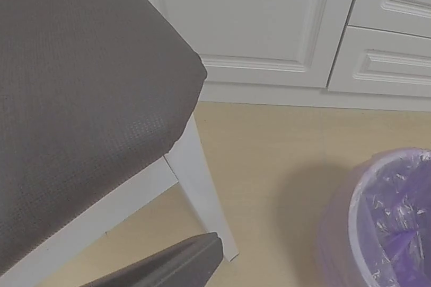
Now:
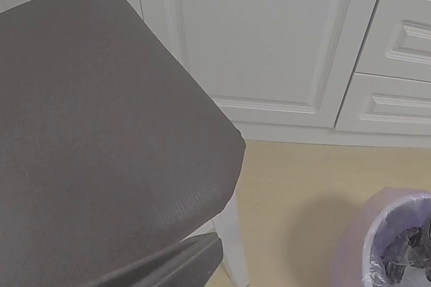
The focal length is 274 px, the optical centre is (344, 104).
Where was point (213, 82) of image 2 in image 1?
[196, 39]
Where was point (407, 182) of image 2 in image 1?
[403, 146]
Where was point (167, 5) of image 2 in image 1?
out of view
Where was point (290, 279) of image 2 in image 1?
[281, 247]
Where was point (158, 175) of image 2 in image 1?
[91, 102]
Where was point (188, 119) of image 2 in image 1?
[137, 41]
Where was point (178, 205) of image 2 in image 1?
[110, 137]
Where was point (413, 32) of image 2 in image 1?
out of view
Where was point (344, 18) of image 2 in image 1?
out of view
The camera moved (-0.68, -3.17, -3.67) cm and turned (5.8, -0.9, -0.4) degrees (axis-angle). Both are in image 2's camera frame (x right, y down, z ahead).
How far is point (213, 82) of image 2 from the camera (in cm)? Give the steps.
Match in image 1: (196, 39)
Lens distortion: too large to triangulate
Estimated depth ≈ 52.5 cm
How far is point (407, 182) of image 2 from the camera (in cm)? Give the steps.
Match in image 1: (403, 146)
Lens distortion: small
Without the rotation = (403, 146) rotated by (-5.8, 0.9, 0.4) degrees = (408, 176)
Disparity in y = 176 − 182 = -6 px, too small to triangulate
Estimated depth ≈ 71.5 cm
